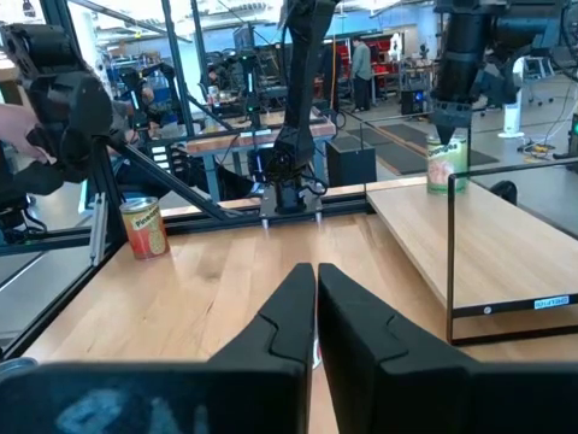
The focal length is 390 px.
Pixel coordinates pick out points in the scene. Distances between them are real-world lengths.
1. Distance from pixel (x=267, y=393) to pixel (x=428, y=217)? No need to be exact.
~61 centimeters
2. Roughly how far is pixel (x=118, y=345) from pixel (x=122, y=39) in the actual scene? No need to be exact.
~412 centimeters
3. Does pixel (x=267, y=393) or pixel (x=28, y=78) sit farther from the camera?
Pixel (x=28, y=78)
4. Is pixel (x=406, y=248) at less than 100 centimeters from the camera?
Yes
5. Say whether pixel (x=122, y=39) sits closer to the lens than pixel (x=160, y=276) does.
No
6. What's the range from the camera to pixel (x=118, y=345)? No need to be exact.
~47 centimeters
